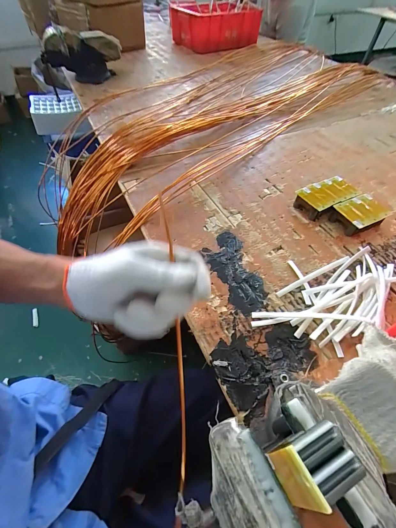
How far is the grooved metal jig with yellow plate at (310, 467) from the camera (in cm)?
16.1
